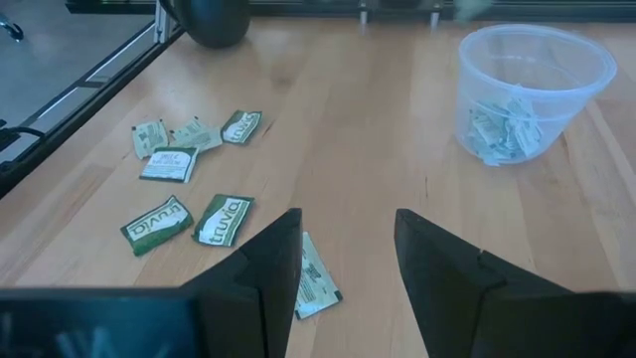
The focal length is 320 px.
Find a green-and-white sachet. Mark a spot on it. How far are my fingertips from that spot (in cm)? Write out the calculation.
Where the fingertips would meet: pixel (348, 233), depth ≈ 10.9 cm
Green-and-white sachet: pixel (229, 208), depth ≈ 27.6 cm
Ahead = object depth - fingertip depth = 27.6 - 10.9 = 16.7 cm
Right of the fingertips ≈ -8.6 cm
Down from the fingertips ≈ 0.7 cm
Distance = sqrt(ahead^2 + right^2 + down^2) = sqrt(16.7^2 + (-8.6)^2 + 0.7^2) = 18.8 cm
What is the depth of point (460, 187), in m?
0.28
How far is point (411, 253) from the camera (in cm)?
9.2
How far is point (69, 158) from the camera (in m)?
0.34
